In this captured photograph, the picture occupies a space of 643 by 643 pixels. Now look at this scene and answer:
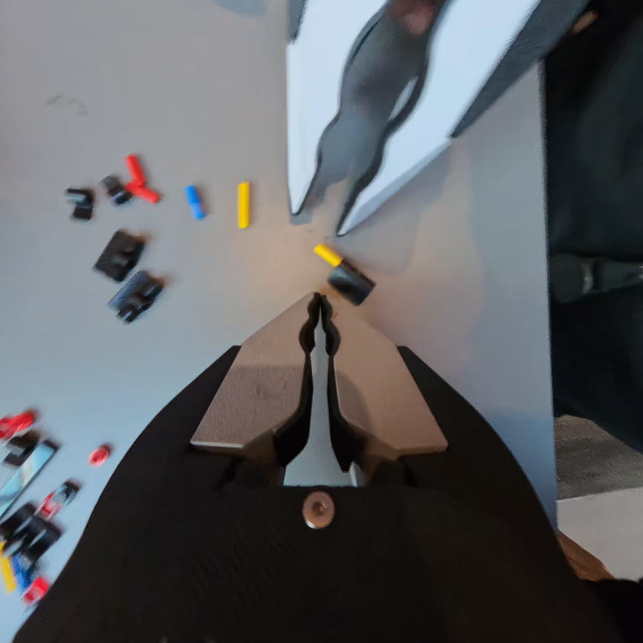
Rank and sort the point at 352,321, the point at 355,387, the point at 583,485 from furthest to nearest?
the point at 583,485, the point at 352,321, the point at 355,387

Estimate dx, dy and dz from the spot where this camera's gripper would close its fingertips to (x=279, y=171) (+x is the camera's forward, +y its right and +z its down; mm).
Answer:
(1, -24, -70)

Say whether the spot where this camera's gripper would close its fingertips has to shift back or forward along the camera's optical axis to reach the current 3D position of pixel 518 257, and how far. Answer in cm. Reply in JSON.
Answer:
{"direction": "forward", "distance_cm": 2.1}

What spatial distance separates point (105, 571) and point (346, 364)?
6.7cm

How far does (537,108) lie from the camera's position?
17.6 cm

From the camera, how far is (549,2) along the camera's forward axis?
84mm

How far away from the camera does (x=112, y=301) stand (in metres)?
0.137

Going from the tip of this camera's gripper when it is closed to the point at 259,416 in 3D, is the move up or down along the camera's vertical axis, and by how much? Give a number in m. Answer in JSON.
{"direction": "down", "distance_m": 0.040}

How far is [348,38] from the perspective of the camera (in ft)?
0.307

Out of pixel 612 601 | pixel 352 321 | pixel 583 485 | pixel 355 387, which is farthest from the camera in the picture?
pixel 583 485

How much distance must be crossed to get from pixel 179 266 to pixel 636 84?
25.8 centimetres

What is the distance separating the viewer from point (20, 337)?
13.3cm

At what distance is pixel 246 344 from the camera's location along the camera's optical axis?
9.6 cm

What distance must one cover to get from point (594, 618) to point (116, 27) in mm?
269

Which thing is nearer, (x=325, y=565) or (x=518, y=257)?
(x=325, y=565)

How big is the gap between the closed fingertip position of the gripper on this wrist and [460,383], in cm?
10.2

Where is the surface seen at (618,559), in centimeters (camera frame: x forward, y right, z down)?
(95.4, 104.9, 84.2)

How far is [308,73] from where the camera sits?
10.1 cm

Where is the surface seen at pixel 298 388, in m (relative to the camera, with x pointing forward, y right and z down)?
(0.079, -0.007, 0.020)

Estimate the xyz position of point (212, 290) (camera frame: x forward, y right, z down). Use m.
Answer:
(0.147, -0.060, -0.017)

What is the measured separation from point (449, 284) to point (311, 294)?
0.092 meters

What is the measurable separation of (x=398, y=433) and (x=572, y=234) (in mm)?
183

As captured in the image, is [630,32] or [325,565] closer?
[325,565]

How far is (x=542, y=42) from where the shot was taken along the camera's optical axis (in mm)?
90

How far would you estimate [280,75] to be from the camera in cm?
15.4

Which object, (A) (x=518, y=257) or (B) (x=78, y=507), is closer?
(B) (x=78, y=507)
